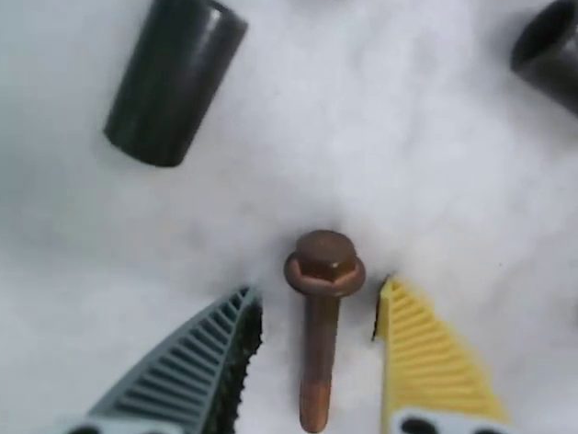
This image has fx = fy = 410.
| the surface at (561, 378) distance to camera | 0.138 m. |
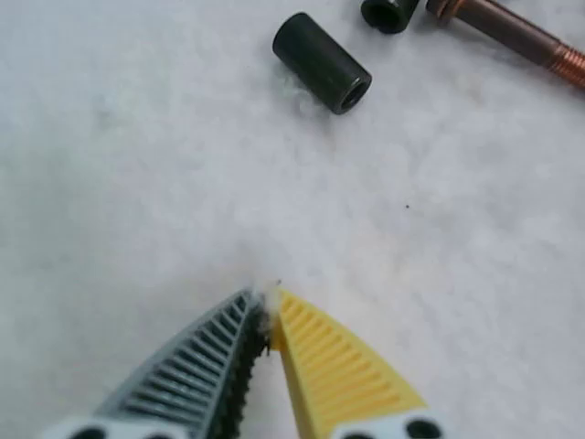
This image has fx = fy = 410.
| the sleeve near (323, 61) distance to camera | 0.141 m. |
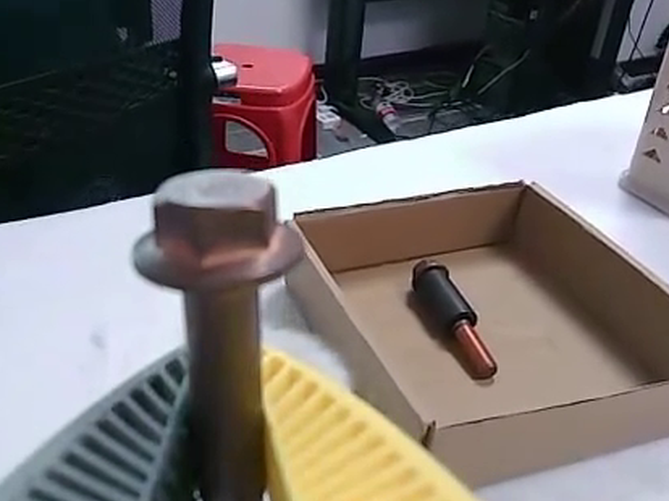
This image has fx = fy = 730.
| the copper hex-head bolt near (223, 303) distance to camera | 0.094 m. |
